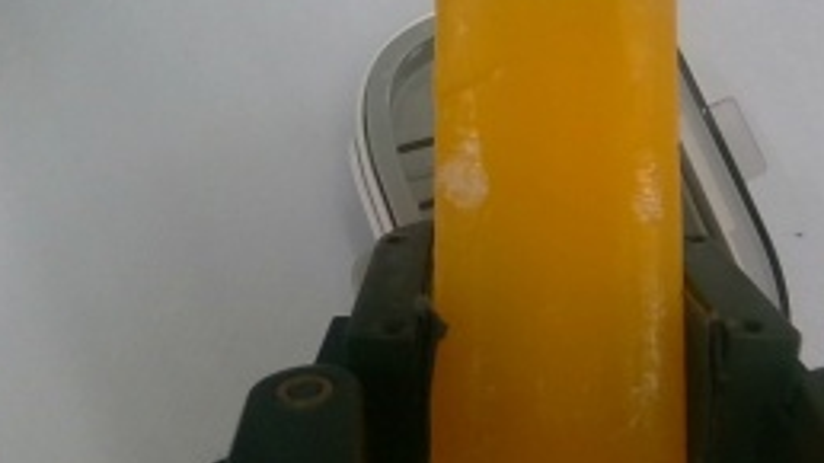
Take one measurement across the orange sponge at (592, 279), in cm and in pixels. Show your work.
Real span ≈ 3.1 cm
Edges: (432, 279), (681, 279)
Span in the image = 681 − 432 = 249 px
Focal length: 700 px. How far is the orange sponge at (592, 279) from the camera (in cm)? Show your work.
Depth = focal length × real span / span in the image = 700 × 3.1 / 249 = 8.7 cm
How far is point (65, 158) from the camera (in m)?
0.223
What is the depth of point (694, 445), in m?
0.081
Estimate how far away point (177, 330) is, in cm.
21.4
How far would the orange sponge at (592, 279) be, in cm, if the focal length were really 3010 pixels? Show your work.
Depth = focal length × real span / span in the image = 3010 × 3.1 / 249 = 37.5 cm
